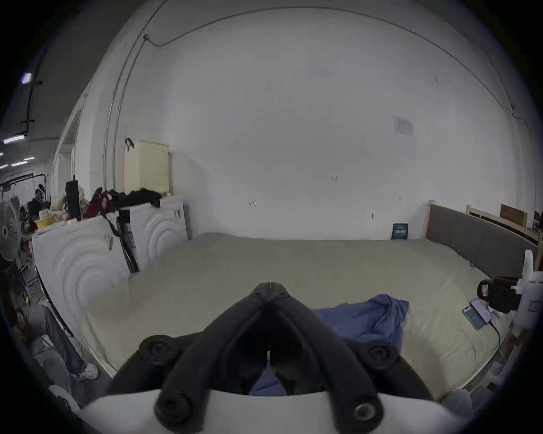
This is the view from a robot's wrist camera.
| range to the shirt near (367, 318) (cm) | 38 |
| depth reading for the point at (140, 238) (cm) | 79 |
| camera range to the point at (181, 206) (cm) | 123 |
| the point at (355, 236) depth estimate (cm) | 120 |
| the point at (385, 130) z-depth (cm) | 97 |
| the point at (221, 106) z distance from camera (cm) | 113 |
